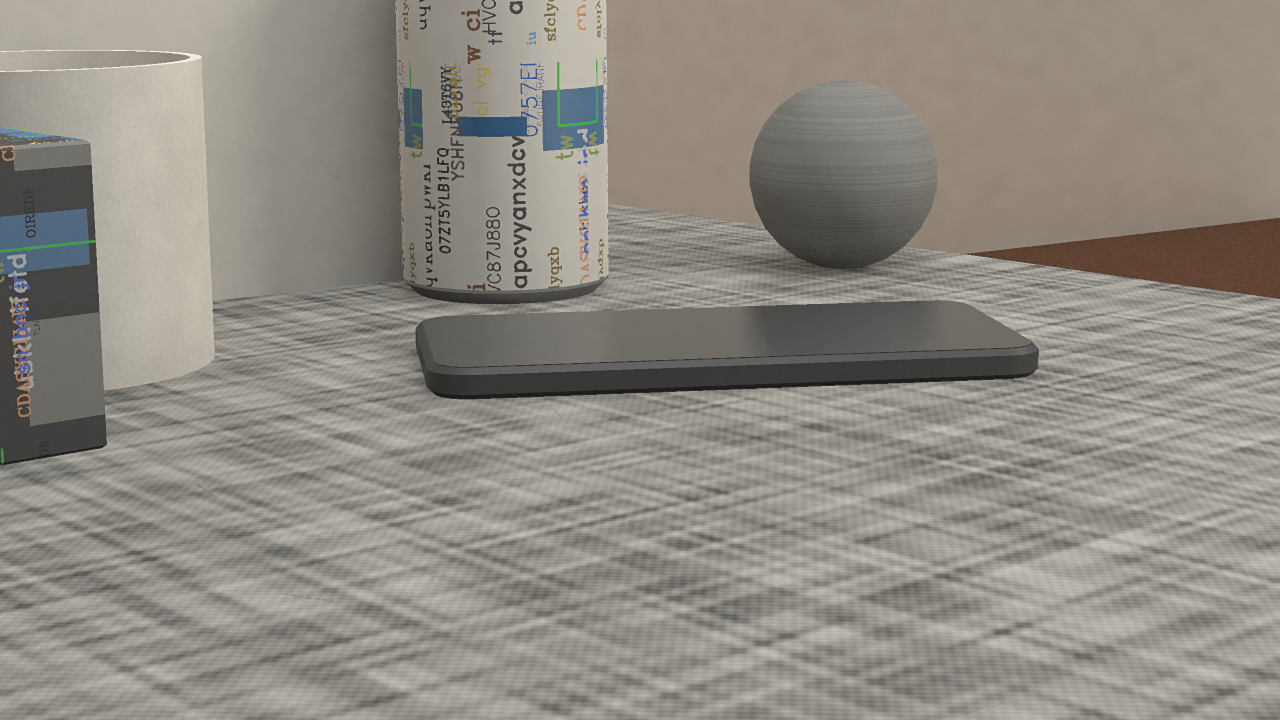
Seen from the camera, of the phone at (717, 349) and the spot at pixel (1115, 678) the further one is the phone at (717, 349).
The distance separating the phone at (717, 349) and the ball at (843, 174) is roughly 16 centimetres.
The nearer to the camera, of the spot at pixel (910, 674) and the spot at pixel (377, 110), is the spot at pixel (910, 674).
